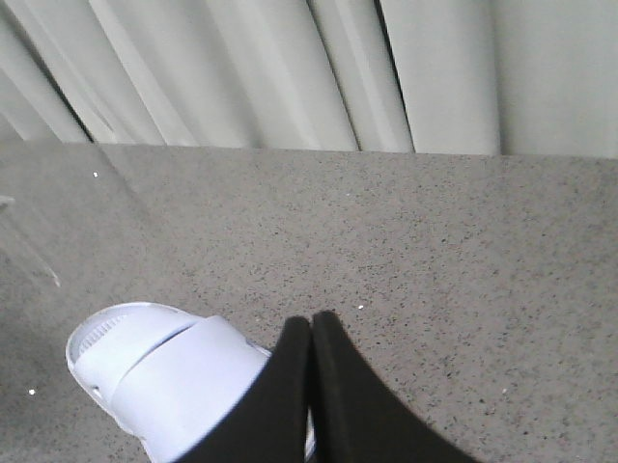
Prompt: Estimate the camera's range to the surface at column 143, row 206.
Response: 0.67 m

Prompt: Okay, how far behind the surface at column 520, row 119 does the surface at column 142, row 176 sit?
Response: 0.27 m

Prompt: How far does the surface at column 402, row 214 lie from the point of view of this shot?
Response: 0.49 m

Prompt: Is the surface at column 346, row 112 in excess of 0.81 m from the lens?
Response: nope

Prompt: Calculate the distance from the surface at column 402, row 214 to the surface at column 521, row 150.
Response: 0.15 m

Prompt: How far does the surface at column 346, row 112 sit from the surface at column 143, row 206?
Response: 0.31 m

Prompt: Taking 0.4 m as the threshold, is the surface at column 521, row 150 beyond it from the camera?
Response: yep

